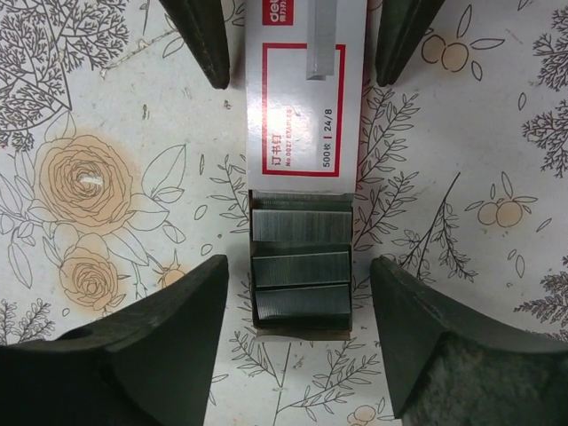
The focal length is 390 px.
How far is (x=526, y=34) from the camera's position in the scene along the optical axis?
0.12 m

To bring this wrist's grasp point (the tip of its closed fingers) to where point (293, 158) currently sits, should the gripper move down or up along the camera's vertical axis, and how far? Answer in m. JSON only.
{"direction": "up", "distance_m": 0.039}

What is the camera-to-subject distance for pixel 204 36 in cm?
10.8

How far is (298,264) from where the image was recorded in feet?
0.46

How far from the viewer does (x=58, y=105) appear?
0.489 ft

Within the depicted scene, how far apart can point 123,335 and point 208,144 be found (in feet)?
0.29

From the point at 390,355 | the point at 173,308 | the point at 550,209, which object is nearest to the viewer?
the point at 173,308

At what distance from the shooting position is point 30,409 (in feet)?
0.16

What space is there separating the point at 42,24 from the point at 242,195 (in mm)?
95

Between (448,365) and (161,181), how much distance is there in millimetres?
120

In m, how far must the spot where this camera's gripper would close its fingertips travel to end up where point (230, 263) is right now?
0.03

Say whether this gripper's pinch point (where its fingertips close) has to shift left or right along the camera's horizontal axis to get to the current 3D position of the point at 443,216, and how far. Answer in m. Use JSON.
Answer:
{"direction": "right", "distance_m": 0.055}

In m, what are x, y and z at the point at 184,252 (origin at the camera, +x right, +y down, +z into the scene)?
(-0.041, 0.016, 0.158)

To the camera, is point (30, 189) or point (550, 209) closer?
point (550, 209)

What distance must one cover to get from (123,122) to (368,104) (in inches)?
3.61

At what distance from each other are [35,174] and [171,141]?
5.9 cm

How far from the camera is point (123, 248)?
0.16 m

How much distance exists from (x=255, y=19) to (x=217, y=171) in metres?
0.06

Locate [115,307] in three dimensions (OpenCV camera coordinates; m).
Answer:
(-0.072, 0.041, 0.168)

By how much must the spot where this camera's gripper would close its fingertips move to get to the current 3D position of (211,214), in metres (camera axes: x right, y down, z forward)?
(-0.034, -0.019, 0.004)

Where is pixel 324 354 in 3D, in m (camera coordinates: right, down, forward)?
(0.017, 0.061, 0.163)

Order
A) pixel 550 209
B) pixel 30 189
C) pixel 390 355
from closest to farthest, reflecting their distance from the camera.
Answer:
pixel 390 355 → pixel 550 209 → pixel 30 189

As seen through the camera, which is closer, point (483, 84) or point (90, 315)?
point (483, 84)

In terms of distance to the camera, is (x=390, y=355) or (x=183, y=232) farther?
(x=183, y=232)

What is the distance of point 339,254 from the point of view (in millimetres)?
140

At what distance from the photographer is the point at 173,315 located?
0.09 meters

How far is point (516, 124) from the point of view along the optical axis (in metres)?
0.13
